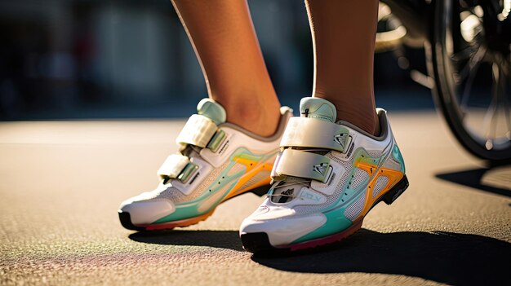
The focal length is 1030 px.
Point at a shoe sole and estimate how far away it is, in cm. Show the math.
Location: (268, 248)
Edges: (251, 252), (407, 187)
Size in pixels = √((407 - 251)² + (252 - 187)²) = 169 px
Actual size ≈ 20.7 cm
Depth = focal length · actual size / size in pixels = 1030 · 20.7 / 169 = 126.2 cm
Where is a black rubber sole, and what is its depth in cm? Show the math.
Location: (270, 250)
Edges: (247, 250), (407, 187)
Size in pixels = √((407 - 247)² + (250 - 187)²) = 172 px
Actual size ≈ 21.0 cm
Depth = focal length · actual size / size in pixels = 1030 · 21.0 / 172 = 125.8 cm
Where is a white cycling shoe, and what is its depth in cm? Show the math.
Location: (205, 172)
Edges: (126, 227), (290, 110)
Size in pixels = √((290 - 126)² + (227 - 110)²) = 201 px
Actual size ≈ 28.7 cm
Depth = focal length · actual size / size in pixels = 1030 · 28.7 / 201 = 147.1 cm
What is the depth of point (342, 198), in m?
1.322
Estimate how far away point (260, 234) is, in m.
1.244
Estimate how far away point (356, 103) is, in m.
1.359
